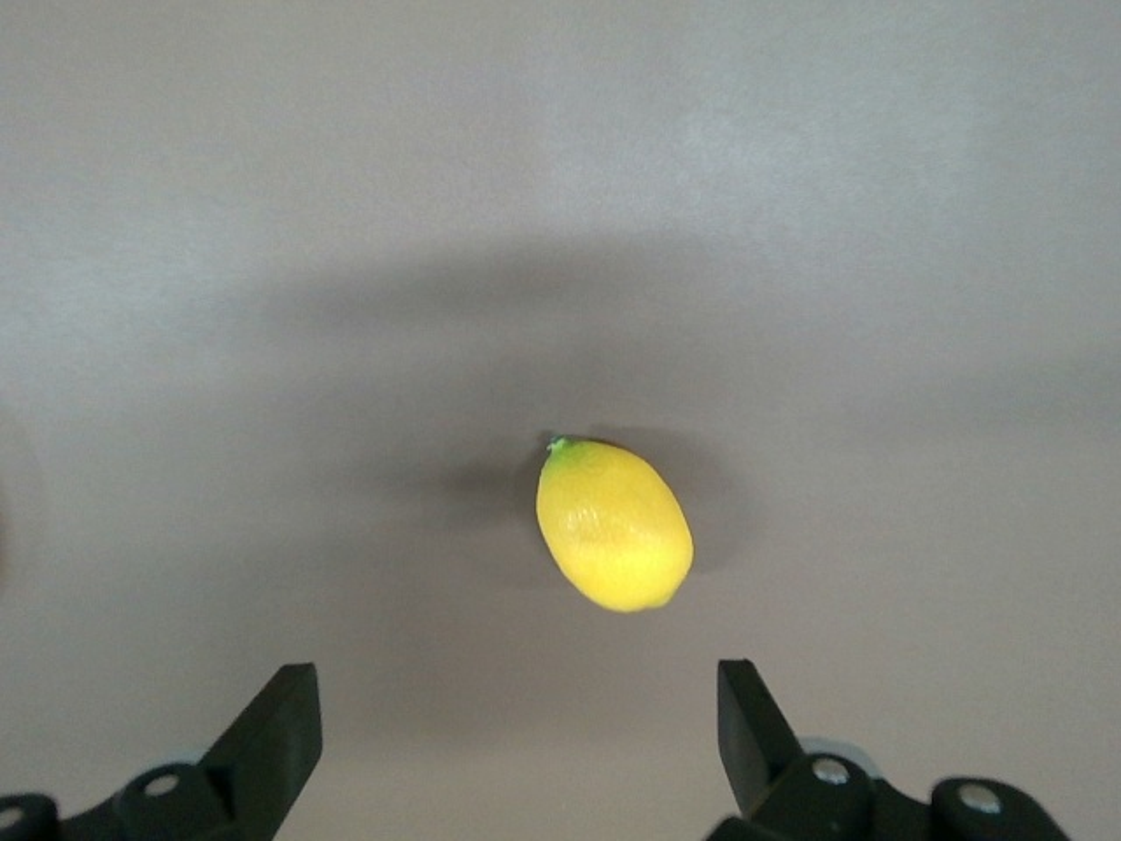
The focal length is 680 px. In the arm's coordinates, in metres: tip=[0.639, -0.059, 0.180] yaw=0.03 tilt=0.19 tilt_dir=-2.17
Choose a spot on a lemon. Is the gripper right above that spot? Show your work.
Lemon: at (613, 524)
Spot straight below the gripper: (573, 468)
Offset right in the picture ≈ 0.019 m
Offset up in the picture ≈ -0.022 m
Picture right, in the arm's axes = (cos(yaw), sin(yaw)) = (cos(0.03), sin(0.03)) = (1.000, 0.030)
Picture up, in the arm's axes = (-sin(yaw), cos(yaw)) = (-0.030, 1.000)
Move = offset right × picture right + offset up × picture up = 0.019 × (1.000, 0.030) + (-0.022) × (-0.030, 1.000) = (0.020, -0.021) m
New position = tip + move = (0.639, -0.059) + (0.020, -0.021) = (0.659, -0.080) m
Distance to move = √(0.020² + (-0.021)²) = 0.029 m
Lined up (within 0.02 m)? 0.029 ≥ 0.02, so no
